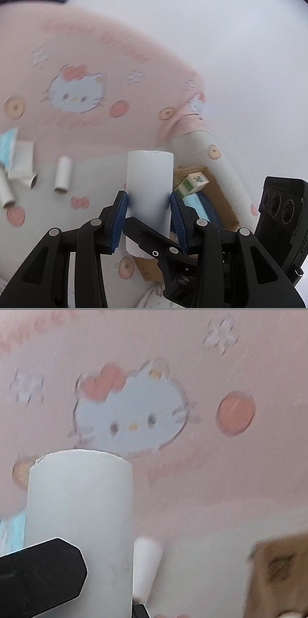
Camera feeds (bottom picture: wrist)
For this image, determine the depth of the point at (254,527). It's about 460 millimeters away.
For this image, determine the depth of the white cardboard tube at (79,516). It's about 100 millimeters away.
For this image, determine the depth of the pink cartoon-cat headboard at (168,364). It's about 441 millimeters away.
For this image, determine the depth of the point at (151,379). It's about 448 millimeters away.
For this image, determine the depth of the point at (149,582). It's about 384 millimeters away.
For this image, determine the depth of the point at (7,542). It's about 409 millimeters away.
